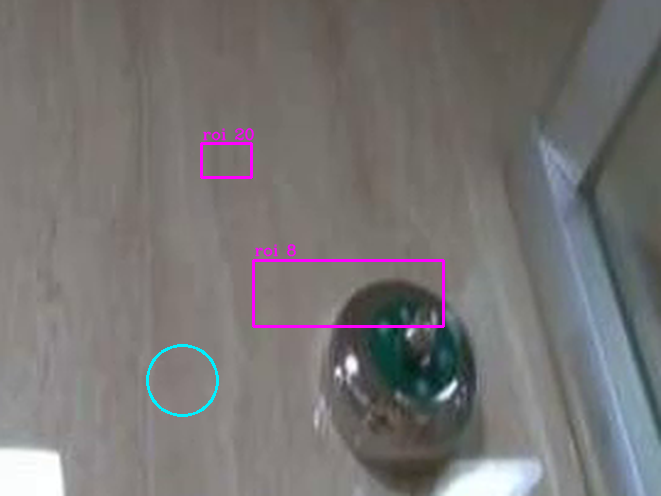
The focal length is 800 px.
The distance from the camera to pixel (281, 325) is four hundred ninety-eight millimetres.
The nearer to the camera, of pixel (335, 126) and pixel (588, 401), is pixel (588, 401).
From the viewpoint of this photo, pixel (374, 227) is five hundred fifty-seven millimetres away.
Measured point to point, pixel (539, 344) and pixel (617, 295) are forty-nine millimetres apart.
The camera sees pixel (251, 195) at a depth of five hundred forty-six millimetres.
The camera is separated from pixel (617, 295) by five hundred twenty-three millimetres.
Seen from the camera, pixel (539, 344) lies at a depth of five hundred thirty-nine millimetres.
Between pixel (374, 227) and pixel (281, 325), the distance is ninety-four millimetres.
